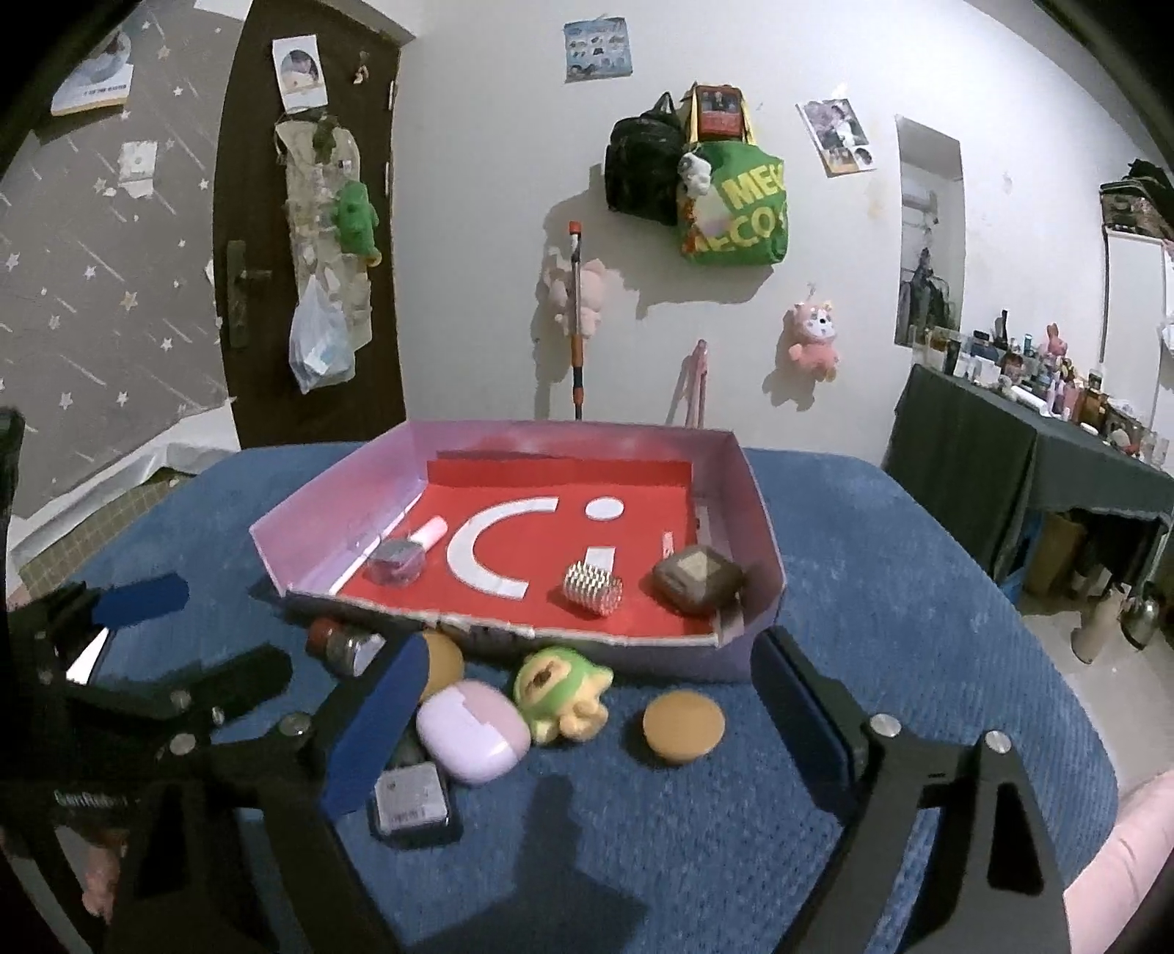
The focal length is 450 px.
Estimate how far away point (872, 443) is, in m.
1.383
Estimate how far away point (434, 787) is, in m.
0.151
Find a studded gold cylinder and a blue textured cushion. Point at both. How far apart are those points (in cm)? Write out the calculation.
Studded gold cylinder: at (588, 588), depth ~ 26.6 cm
Blue textured cushion: at (588, 849), depth ~ 14.5 cm
Difference in the image plane ~ 9.1 cm
Depth difference = 26.6 - 14.5 = 12.1 cm
Straight-line distance = sqrt(difference in the image plane**2 + depth difference**2) = sqrt(9.1**2 + 12.1**2) = 15.1 cm
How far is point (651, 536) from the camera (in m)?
0.348
